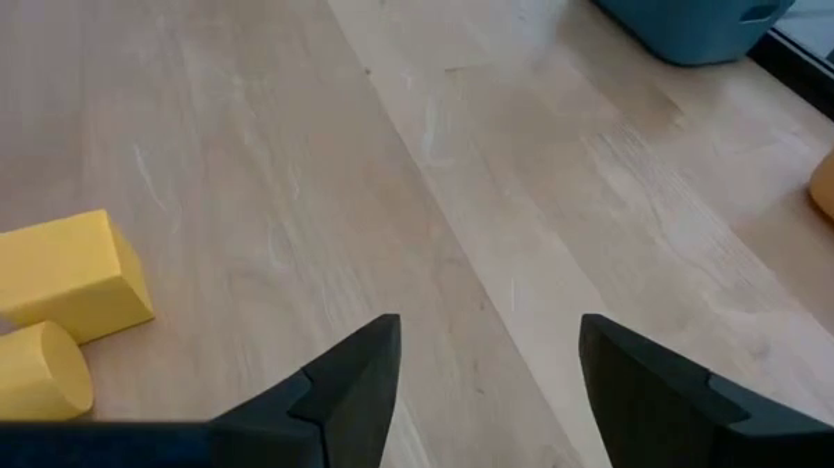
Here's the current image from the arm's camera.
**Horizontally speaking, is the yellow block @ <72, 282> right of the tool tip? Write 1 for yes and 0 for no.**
0

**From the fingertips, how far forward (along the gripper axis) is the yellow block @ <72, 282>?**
That'd be 0.025 metres.

